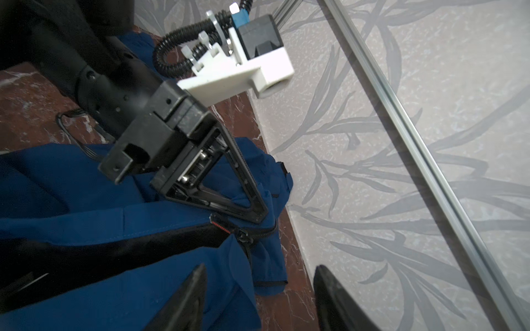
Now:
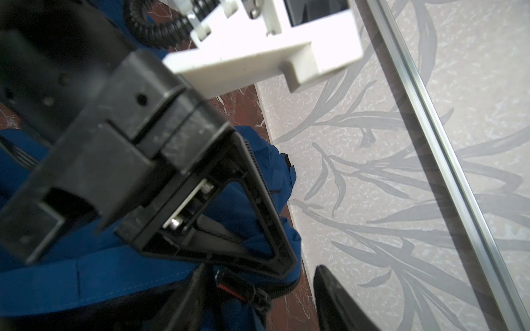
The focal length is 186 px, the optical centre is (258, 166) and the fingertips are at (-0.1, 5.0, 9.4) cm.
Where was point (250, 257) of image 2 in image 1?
[233, 206]
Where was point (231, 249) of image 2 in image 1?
[221, 200]
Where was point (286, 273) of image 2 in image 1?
[260, 219]
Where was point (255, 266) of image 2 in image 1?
[238, 212]
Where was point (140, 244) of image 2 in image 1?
[164, 191]
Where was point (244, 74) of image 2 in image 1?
[225, 89]
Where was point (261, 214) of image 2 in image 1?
[239, 175]
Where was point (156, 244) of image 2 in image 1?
[173, 193]
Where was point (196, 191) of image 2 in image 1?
[197, 157]
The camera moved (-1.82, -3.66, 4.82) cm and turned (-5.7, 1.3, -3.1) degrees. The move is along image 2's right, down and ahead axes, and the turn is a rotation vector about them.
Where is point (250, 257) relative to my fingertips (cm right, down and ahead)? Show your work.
Same point in image 1: (233, 206)
Lens distortion: small
Without the rotation = (233, 206) rotated by (5.7, -1.3, 3.1) degrees = (228, 186)
Shift in y = 186 - 257 = -71 px
Pixels from centre = 186 - 166 = 20 px
Depth = (focal length · move down - pixels from centre · move ahead) / shift = (186 · (-3.66) - 20 · 4.82) / (-71) = (-680.76 - 96.4) / (-71) = -777.16 / (-71) = 10.9 cm
Right of the camera ≈ -0.5 cm
Down from the camera ≈ 5.0 cm
From the fingertips = (right, down, depth) - fingertips = (-0.5, 5.0, 10.9) - (-0.1, 5.0, 9.4) = (-0.4, 0.0, 1.5) cm
Between the fingers? maybe
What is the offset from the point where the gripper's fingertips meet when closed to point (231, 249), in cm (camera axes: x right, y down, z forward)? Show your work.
Same point in image 1: (221, 200)
Lens distortion: small
Without the rotation = (221, 200) rotated by (5.7, -1.3, 3.1) degrees = (216, 179)
Shift in y = 179 - 249 = -70 px
Pixels from centre = 179 - 166 = 13 px
Depth = (focal length · move down - pixels from centre · move ahead) / shift = (186 · (-3.66) - 13 · 4.82) / (-70) = (-680.76 - 62.66) / (-70) = -743.42 / (-70) = 10.6 cm
Right of the camera ≈ -1.5 cm
Down from the camera ≈ 4.4 cm
From the fingertips = (right, down, depth) - fingertips = (-1.5, 4.4, 10.6) - (-0.1, 5.0, 9.4) = (-1.4, -0.6, 1.2) cm
Between the fingers? maybe
